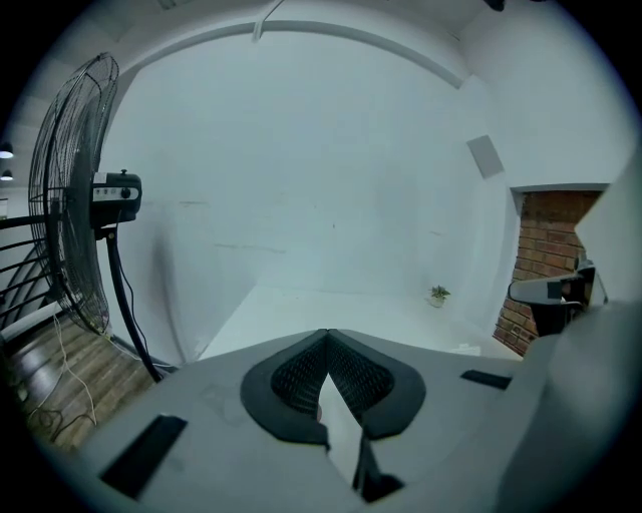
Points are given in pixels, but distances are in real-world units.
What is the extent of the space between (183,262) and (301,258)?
1.517 ft

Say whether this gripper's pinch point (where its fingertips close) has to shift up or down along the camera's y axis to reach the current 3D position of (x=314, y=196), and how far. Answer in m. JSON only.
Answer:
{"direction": "up", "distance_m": 0.256}

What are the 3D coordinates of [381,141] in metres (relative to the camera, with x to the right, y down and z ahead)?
(0.223, -0.442, 0.473)

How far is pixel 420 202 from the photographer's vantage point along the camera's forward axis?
0.533 m

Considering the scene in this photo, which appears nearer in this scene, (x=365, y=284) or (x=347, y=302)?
(x=347, y=302)

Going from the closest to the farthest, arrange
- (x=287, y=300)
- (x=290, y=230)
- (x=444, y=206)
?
(x=287, y=300) → (x=290, y=230) → (x=444, y=206)

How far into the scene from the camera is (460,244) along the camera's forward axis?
59.2 cm

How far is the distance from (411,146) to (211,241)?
859 millimetres

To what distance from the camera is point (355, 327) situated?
0.354 meters

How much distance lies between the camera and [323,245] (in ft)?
1.695

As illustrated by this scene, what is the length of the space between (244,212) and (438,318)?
0.755 m

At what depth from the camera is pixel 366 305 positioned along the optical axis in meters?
0.482

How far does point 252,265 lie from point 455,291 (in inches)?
37.99

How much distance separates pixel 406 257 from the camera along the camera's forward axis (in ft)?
1.848

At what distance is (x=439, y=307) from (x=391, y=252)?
305 mm

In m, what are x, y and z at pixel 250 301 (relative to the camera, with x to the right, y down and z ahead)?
(-0.209, 0.126, 0.400)

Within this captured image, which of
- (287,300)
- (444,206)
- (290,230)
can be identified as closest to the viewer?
(287,300)

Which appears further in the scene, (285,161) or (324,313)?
(285,161)

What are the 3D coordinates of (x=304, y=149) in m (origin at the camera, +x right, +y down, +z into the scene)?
(-0.064, -0.367, 0.450)

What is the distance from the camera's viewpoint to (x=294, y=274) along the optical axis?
520mm

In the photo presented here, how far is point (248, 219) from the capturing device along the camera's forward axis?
1.533 ft

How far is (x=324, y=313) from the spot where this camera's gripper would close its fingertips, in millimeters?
311

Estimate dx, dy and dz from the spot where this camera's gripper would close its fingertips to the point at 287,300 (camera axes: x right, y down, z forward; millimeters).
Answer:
(-117, 77, 334)

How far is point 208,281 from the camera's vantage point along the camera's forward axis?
18.94 inches

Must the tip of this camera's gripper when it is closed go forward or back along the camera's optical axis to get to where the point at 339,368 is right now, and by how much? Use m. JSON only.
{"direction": "back", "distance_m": 0.024}

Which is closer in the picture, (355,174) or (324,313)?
(324,313)

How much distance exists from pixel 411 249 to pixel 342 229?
0.302 meters
